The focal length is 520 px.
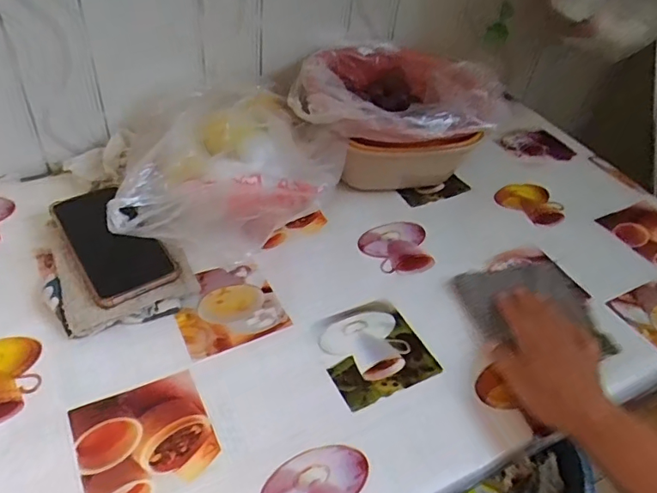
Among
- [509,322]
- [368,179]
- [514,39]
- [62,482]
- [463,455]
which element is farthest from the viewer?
[514,39]

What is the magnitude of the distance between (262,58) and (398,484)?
0.52 meters

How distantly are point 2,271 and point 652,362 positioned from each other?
666mm

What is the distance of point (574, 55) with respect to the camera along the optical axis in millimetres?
748

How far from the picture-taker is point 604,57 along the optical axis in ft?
2.38

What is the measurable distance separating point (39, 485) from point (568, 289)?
0.53 meters

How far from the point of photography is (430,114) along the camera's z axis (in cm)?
55.5

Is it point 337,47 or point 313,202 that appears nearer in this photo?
point 313,202

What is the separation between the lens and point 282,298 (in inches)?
20.54

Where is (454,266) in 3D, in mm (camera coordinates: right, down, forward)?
(142, 23, 586)

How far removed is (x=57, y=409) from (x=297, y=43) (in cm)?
51.3

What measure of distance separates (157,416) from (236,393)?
6.6 centimetres

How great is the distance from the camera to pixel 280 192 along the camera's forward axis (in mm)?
469

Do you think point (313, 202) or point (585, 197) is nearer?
point (313, 202)

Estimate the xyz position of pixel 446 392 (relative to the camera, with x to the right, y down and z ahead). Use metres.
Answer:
(0.104, 0.129, 0.462)

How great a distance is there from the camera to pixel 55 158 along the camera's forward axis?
0.61 metres

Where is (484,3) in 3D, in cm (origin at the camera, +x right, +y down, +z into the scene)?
(22.8, -35.6, 76.4)

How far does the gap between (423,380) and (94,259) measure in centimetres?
36.4

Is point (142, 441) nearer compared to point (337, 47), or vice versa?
point (142, 441)

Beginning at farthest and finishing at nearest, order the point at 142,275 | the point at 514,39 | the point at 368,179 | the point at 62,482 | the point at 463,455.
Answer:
the point at 514,39, the point at 368,179, the point at 142,275, the point at 463,455, the point at 62,482

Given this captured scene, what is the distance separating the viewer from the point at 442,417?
0.45 meters

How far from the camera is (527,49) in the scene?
764 millimetres

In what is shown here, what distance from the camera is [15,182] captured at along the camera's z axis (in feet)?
1.98
